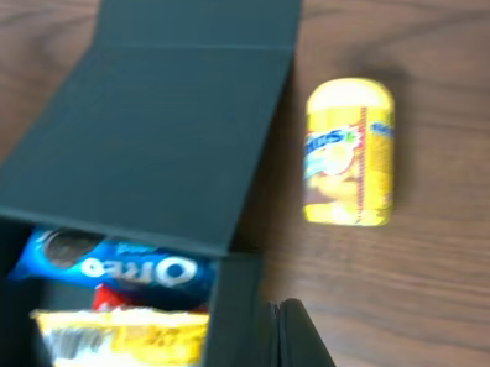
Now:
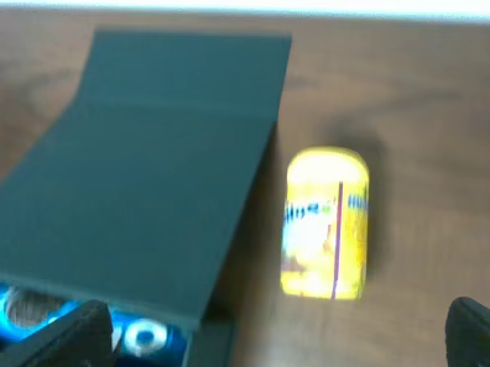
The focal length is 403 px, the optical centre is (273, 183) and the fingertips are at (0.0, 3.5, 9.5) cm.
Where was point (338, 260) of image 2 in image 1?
[362, 188]
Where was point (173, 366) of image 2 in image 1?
[204, 295]
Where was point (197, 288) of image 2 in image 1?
[222, 221]
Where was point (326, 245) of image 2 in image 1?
[349, 175]
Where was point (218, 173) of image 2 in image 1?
[237, 110]
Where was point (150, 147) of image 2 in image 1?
[167, 89]
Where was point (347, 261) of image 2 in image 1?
[372, 189]
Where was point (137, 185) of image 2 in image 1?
[158, 127]
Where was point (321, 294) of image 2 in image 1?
[345, 221]
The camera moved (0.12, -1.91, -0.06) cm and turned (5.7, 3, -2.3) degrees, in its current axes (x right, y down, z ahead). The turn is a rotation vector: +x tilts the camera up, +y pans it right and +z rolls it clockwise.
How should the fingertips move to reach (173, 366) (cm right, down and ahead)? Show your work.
Same point in image 1: (204, 295)
Lens distortion: small
Corrected for the turn = (204, 295) rotated by (-5.7, -3, 2.3) degrees = (174, 338)
Parallax in y = 338 − 366 = -28 px
Pixels from centre = 338 − 183 = 155 px
Depth = (focal length × move down − pixels from centre × move ahead) / parallax = (403 × (-1.91) − 155 × (-0.06)) / (-28) = (-769.73 − (-9.3)) / (-28) = -760.43 / (-28) = 27.2 cm
Right of the camera ≈ -6.8 cm
Down from the camera ≈ 12.5 cm
Offset = (right, down, depth) − fingertips = (-6.8, 12.5, 27.2) − (0.0, 3.5, 9.5) = (-6.8, 9.0, 17.7) cm
Between the fingers? no
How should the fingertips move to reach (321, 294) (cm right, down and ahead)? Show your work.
Same point in image 1: (345, 221)
Lens distortion: small
Corrected for the turn = (345, 221) rotated by (-5.7, -3, 2.3) degrees = (322, 264)
Parallax in y = 264 − 294 = -30 px
Pixels from centre = 264 − 183 = 81 px
Depth = (focal length × move down − pixels from centre × move ahead) / parallax = (403 × (-1.91) − 81 × (-0.06)) / (-30) = (-769.73 − (-4.86)) / (-30) = -764.87 / (-30) = 25.5 cm
Right of the camera = (x − centre x) × depth / focal length = (321 − 273) × 25.5 / 403 = 3.0 cm
Down from the camera = (y − centre y) × depth / focal length = (294 − 183) × 25.5 / 403 = 7.0 cm
Offset = (right, down, depth) − fingertips = (3.0, 7.0, 25.5) − (0.0, 3.5, 9.5) = (3.0, 3.5, 16.0) cm
Between the fingers? no
